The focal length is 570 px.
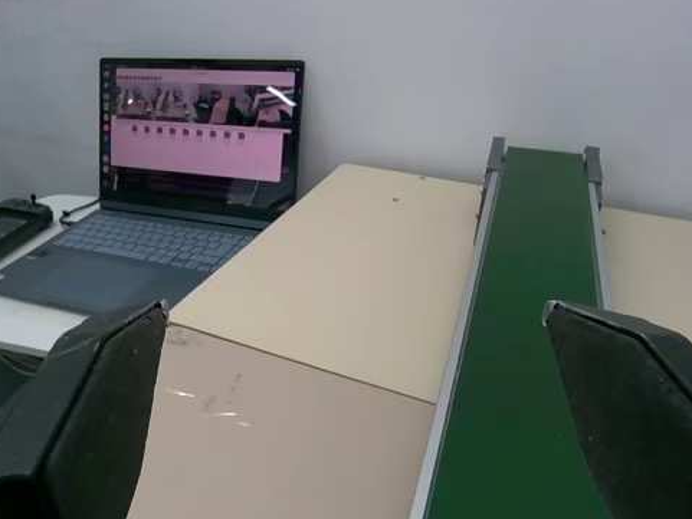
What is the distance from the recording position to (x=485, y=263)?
1.384 feet

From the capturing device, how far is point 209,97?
767 millimetres

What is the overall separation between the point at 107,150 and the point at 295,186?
1.050 feet

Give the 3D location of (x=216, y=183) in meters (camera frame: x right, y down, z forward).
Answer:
(-0.181, -0.106, 0.787)

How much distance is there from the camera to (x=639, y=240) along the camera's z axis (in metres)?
0.582

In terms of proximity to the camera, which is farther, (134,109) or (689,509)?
(134,109)

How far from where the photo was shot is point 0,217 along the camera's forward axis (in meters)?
0.830

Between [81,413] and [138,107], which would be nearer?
[81,413]

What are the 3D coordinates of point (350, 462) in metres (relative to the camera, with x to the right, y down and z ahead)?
(0.002, 0.125, 0.342)

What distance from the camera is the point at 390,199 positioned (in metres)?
0.663

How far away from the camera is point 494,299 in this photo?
1.251 feet

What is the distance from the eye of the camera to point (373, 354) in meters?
0.431

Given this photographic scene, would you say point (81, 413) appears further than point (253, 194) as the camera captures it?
No

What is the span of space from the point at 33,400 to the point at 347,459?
300 mm

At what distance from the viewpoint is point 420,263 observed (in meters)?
0.542

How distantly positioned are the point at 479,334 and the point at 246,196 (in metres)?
0.499

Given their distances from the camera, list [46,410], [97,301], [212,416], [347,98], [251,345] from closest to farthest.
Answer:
1. [46,410]
2. [212,416]
3. [251,345]
4. [97,301]
5. [347,98]

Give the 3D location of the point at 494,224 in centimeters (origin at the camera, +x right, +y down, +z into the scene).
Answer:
(12.1, -2.8, 47.4)

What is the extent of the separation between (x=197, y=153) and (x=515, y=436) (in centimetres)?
63.3

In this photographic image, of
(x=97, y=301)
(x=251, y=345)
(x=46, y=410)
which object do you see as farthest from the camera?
(x=97, y=301)

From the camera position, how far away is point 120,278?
0.671m

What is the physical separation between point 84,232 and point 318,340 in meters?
0.500

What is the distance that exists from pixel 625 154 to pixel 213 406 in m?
0.500
